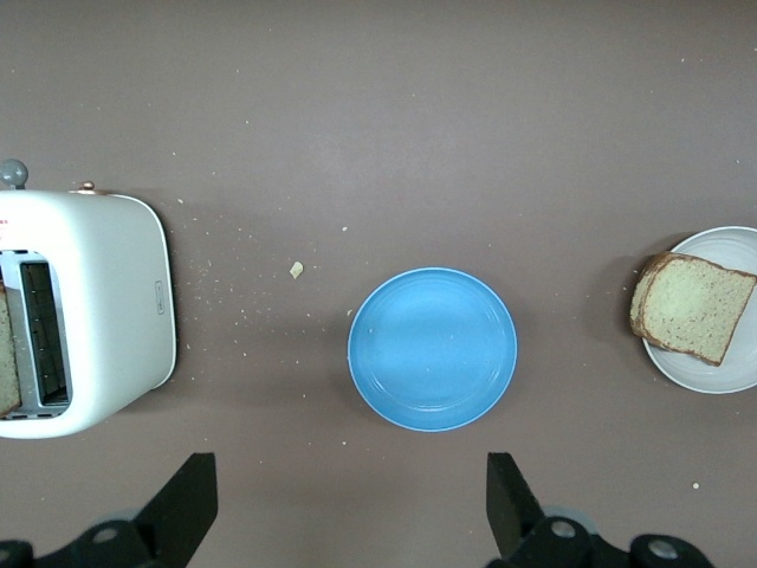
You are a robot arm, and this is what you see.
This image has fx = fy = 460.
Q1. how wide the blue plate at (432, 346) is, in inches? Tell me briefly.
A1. The blue plate at (432, 346) measures 7.8 inches across.

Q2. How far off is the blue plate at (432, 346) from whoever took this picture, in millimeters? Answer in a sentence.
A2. The estimated depth of the blue plate at (432, 346) from the camera is 556 millimeters.

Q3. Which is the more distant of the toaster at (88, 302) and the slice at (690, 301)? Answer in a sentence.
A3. Comparing the toaster at (88, 302) with the slice at (690, 301), the object at greater depth is the slice.

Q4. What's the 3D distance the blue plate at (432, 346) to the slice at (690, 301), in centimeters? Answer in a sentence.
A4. Taking depth into account, the blue plate at (432, 346) and the slice at (690, 301) are 29.7 centimeters apart.

